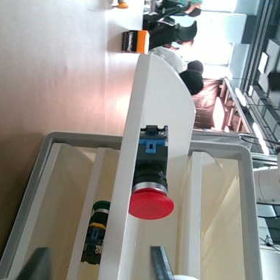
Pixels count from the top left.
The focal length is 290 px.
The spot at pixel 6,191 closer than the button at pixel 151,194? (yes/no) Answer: no
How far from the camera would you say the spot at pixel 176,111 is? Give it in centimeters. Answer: 30.8
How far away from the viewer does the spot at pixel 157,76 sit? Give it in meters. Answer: 0.267
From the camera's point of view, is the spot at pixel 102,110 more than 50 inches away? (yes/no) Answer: no
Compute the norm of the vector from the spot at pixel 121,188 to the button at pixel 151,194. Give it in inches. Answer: 0.9
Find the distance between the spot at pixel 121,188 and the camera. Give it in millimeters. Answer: 192
